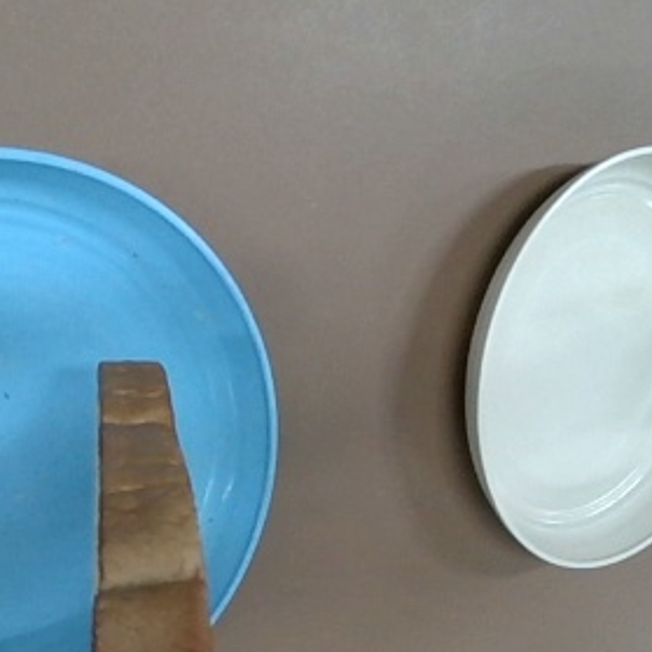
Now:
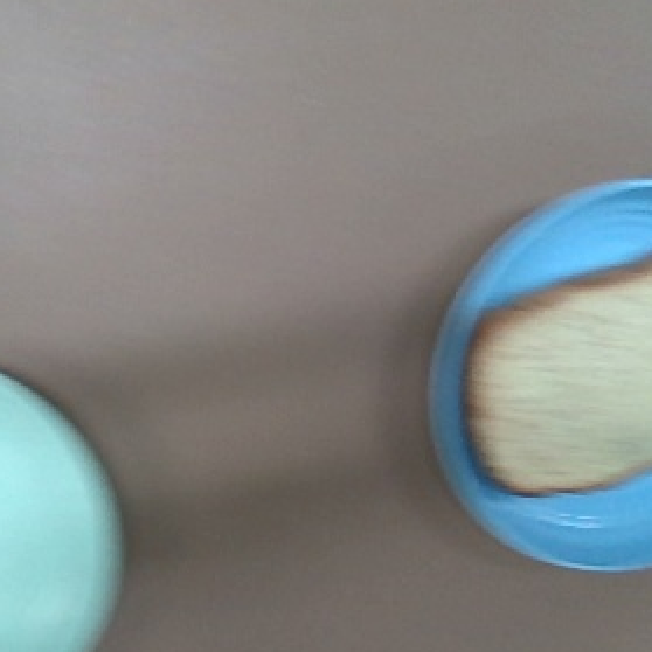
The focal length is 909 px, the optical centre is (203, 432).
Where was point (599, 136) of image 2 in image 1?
[12, 102]
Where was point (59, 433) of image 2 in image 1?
out of view
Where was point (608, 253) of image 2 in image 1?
[42, 286]
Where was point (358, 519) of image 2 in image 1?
out of view
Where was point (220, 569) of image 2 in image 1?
out of view
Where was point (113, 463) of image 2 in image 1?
out of view
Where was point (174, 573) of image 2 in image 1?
out of view
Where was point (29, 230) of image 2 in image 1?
out of view
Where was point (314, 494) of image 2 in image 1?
out of view
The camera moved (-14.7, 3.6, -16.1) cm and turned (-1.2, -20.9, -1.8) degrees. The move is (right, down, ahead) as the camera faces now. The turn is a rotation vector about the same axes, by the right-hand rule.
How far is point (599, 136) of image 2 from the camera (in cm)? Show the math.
Match in image 1: (12, 102)
Lens distortion: small
Corrected for the turn = (12, 102) rotated by (1.2, 20.9, 1.8) degrees = (358, 82)
Parallax in x = 358 - 599 = -241 px
Pixels from centre = 358 - 203 = 155 px
Depth = (focal length × move right - pixels from centre × move ahead) / parallax = (909 × (-14.7) - 155 × (-16.1)) / (-241) = (-13362.3 - (-2495.5)) / (-241) = -10866.8 / (-241) = 45.1 cm
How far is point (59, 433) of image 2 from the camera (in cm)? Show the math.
Match in image 1: out of view, so can't triangulate
Depth ≈ 43.9 cm
